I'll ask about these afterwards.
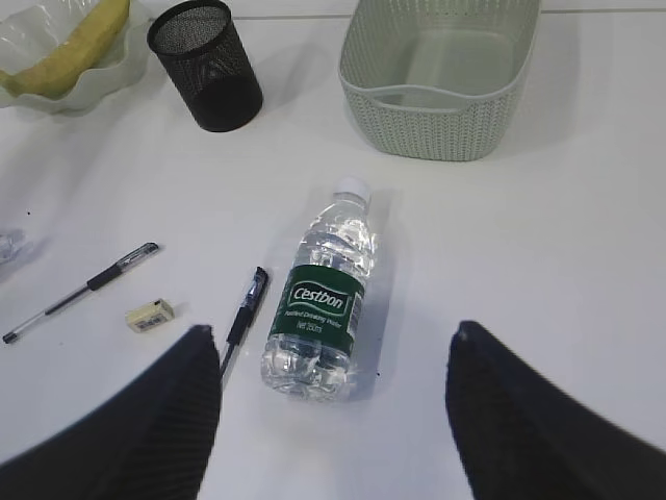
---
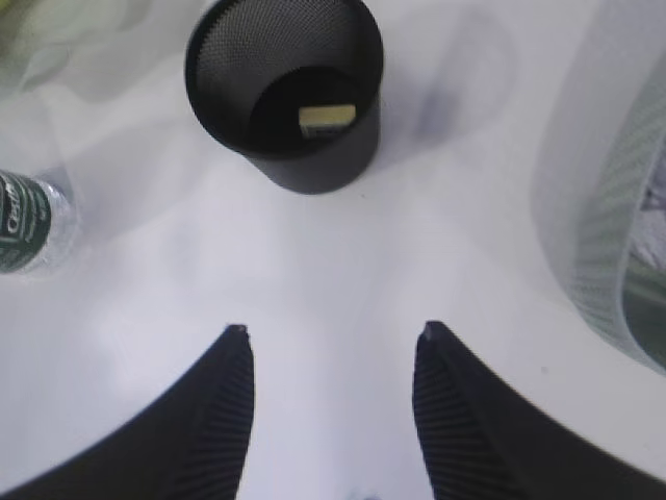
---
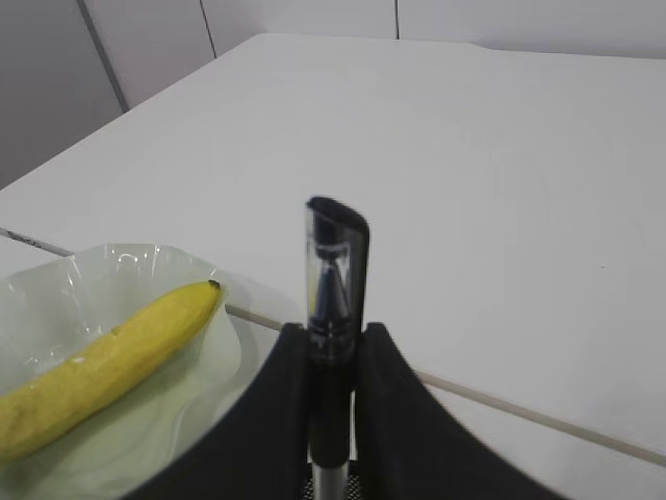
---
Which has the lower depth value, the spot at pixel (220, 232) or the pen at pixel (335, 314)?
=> The pen at pixel (335, 314).
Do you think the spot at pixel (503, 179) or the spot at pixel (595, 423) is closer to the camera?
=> The spot at pixel (595, 423).
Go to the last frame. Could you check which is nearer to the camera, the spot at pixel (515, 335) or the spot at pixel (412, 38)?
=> The spot at pixel (515, 335).
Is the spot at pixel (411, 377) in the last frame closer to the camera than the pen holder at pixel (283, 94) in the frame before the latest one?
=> Yes.
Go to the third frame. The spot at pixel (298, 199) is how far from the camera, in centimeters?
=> 52.0 cm.
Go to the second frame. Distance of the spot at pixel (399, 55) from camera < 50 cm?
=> Yes.
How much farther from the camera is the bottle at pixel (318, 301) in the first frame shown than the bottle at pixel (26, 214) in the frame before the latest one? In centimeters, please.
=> 8.0 cm.
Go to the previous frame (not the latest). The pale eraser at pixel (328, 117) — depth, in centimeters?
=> 27.9 cm.
